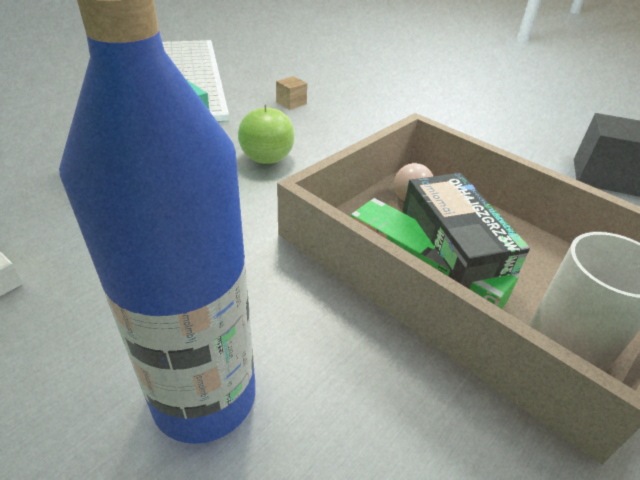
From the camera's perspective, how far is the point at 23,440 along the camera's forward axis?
0.36 metres

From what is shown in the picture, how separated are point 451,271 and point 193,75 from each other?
64.5 centimetres

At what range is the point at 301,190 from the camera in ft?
1.64

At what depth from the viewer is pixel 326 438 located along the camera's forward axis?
0.37m

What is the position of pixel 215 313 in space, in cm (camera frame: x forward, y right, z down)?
(27.9, -6.3, 4.4)

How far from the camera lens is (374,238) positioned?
444 millimetres

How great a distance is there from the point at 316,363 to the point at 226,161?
246mm

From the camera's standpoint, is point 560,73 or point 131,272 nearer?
point 131,272

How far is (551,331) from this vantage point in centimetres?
41.4

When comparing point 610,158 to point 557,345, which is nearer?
point 557,345

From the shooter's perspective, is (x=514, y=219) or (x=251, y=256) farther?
(x=514, y=219)

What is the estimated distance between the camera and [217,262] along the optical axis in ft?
0.84

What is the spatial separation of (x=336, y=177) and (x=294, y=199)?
0.283 feet

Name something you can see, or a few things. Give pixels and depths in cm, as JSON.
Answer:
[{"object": "bottle", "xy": [162, 224], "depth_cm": 22.1}]

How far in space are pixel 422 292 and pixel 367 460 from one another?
0.489ft

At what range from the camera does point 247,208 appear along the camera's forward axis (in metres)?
0.59

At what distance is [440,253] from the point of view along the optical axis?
0.47m

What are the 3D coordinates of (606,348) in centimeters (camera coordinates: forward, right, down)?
(39.1, 24.1, 9.1)
